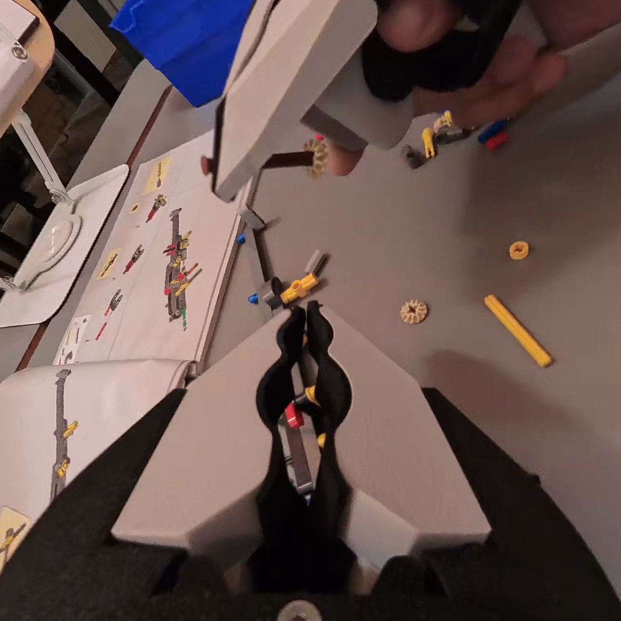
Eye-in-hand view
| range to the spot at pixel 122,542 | 5.9 cm. |
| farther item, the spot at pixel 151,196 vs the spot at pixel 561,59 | The spot at pixel 151,196. |
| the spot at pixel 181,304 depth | 29.2 cm. |
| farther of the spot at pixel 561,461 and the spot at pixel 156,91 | The spot at pixel 156,91. |
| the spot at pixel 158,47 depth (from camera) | 42.4 cm. |
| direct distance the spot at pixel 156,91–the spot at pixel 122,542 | 66.7 cm. |
